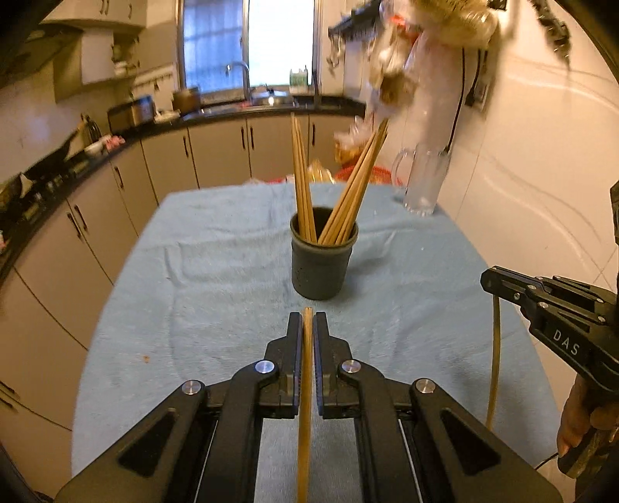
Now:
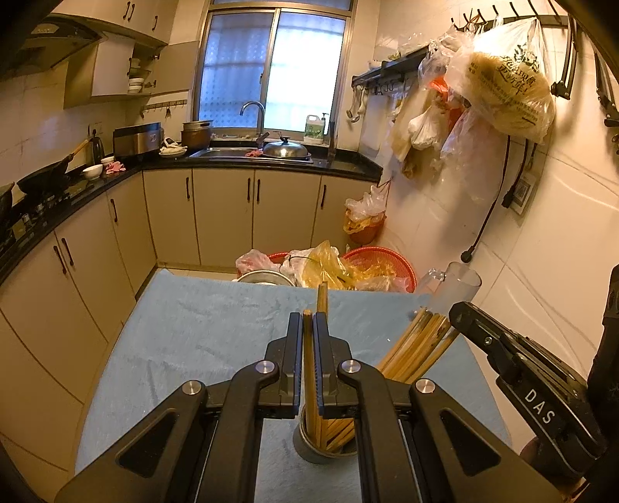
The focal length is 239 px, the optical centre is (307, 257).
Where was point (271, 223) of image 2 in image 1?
[267, 165]
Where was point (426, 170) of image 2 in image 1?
[401, 94]
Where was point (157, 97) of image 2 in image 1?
[143, 75]
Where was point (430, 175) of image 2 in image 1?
[405, 98]
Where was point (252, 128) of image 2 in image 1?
[239, 88]
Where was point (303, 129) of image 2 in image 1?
[287, 82]
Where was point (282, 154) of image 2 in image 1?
[270, 103]
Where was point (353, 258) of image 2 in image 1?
[345, 177]
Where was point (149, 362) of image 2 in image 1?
[166, 247]
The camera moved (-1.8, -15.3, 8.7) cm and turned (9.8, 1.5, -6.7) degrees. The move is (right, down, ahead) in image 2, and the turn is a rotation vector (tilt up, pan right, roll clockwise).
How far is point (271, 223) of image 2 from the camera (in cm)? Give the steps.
Same point in image 1: (267, 165)
Lens distortion: too large to triangulate
Depth by eye ~ 139.5 cm
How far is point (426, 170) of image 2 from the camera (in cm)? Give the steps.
Same point in image 1: (401, 94)
Lens distortion: too large to triangulate
Depth by eye ~ 81.3 cm
